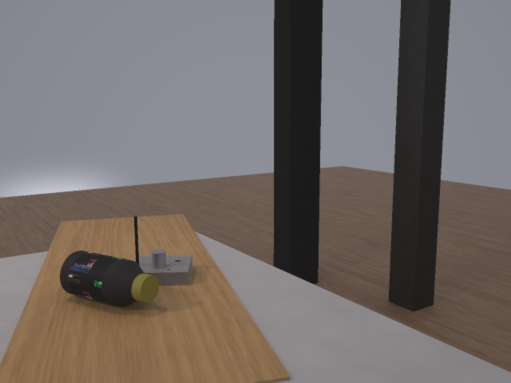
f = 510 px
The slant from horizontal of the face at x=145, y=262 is 0 deg.
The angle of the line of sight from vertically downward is 80 deg.
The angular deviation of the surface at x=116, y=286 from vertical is 11 deg.
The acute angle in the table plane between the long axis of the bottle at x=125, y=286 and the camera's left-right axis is 31 deg.
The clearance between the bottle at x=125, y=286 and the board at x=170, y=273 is 2 cm.
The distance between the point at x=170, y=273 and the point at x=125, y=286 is 10 cm.
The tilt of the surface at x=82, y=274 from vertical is 25 deg.
